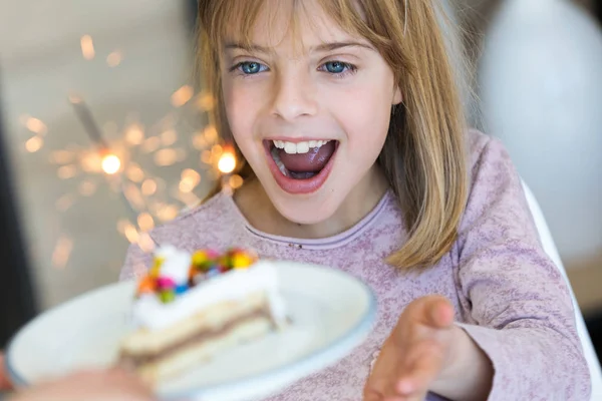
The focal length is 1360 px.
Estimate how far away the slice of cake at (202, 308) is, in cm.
70.8
